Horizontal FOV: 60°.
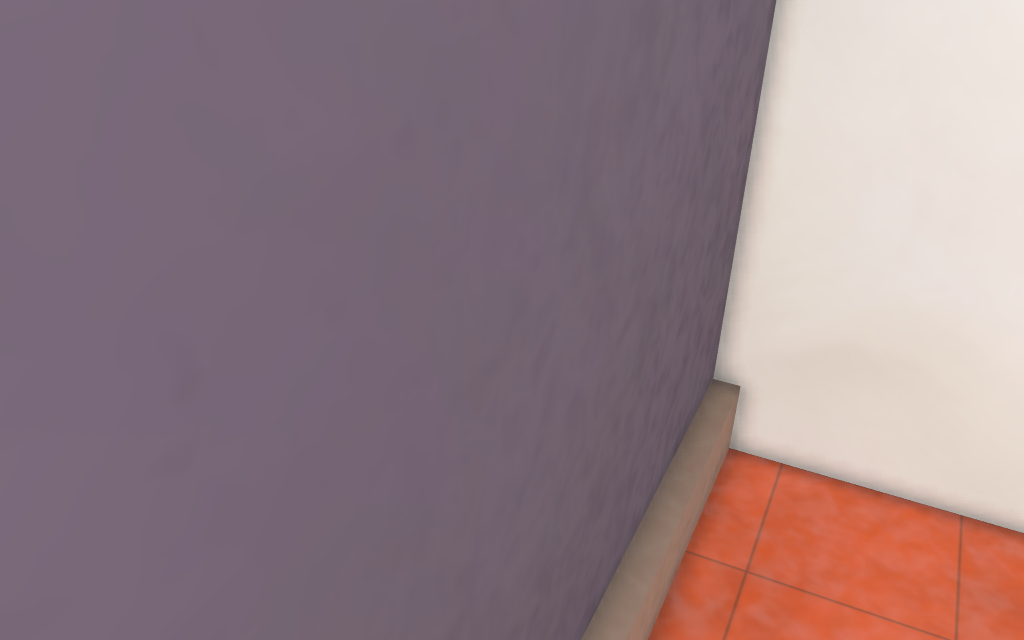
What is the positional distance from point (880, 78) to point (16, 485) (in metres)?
1.262

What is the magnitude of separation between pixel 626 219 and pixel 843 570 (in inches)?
33.64

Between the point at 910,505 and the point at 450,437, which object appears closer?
the point at 450,437

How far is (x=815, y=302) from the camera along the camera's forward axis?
1450 mm

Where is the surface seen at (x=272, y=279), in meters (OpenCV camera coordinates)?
(-0.098, -0.017, 0.361)

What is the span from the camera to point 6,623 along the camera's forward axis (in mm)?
279

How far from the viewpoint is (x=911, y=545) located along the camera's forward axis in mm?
1440

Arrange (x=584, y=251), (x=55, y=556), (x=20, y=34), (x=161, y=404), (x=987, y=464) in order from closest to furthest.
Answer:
1. (x=20, y=34)
2. (x=55, y=556)
3. (x=161, y=404)
4. (x=584, y=251)
5. (x=987, y=464)

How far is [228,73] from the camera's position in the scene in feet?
1.020

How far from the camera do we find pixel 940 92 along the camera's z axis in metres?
1.233

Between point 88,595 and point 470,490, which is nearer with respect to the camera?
point 88,595

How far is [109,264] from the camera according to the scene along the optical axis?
283mm

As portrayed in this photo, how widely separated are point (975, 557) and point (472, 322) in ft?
4.003

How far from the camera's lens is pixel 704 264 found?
4.092 ft

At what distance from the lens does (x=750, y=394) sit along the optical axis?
1580mm

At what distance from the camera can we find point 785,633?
127.7 cm

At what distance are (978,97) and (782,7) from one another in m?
0.297

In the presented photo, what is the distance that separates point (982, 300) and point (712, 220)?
1.512 feet

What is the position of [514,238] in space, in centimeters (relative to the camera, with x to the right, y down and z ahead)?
(0.2, -5.4, 58.6)

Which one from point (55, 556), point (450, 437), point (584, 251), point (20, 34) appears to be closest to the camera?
point (20, 34)

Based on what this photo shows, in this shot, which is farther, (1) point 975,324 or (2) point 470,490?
(1) point 975,324

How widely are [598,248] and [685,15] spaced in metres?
0.259

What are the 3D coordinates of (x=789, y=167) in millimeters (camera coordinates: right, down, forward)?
(432, -237, 1370)
